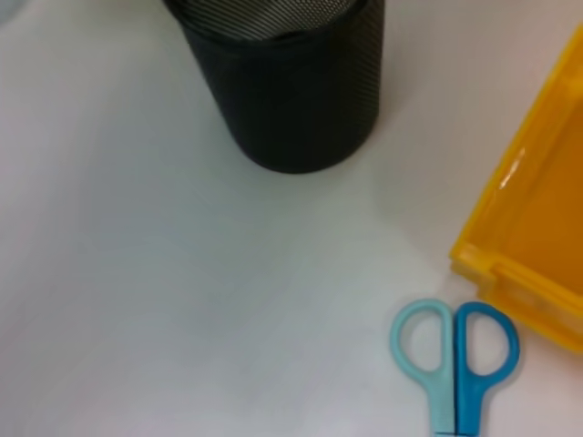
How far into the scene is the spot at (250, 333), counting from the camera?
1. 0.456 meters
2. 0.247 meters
2
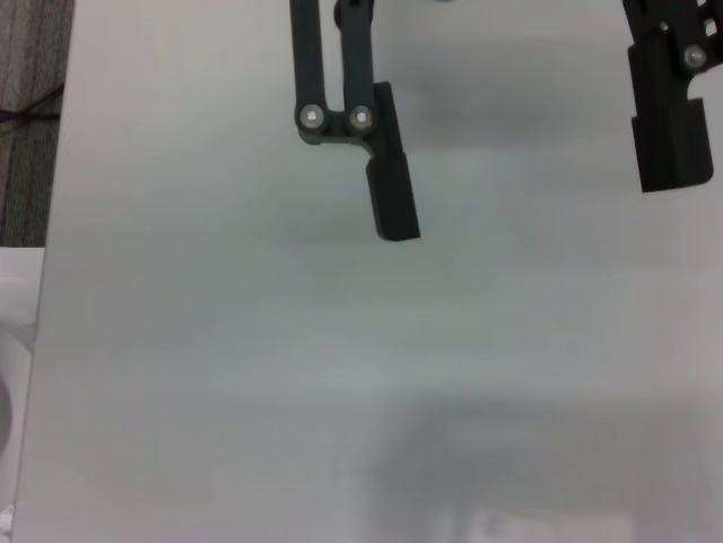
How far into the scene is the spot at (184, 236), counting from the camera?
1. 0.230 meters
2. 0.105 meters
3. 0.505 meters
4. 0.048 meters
1
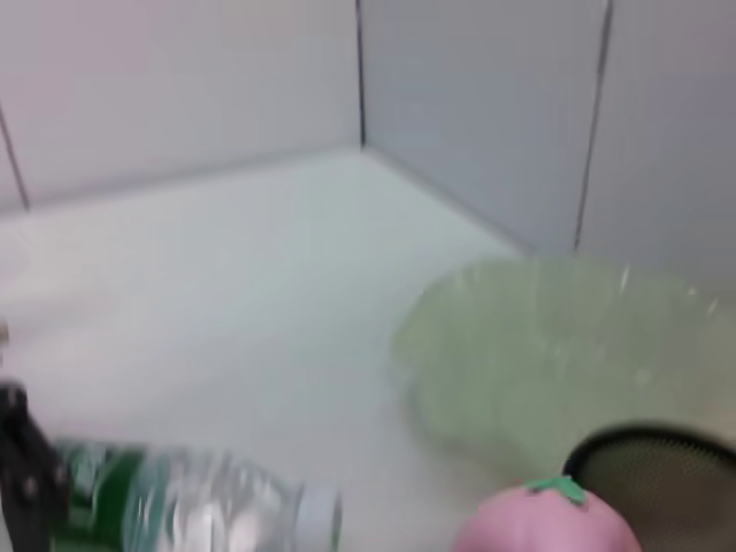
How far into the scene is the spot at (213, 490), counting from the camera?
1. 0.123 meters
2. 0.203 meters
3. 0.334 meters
3
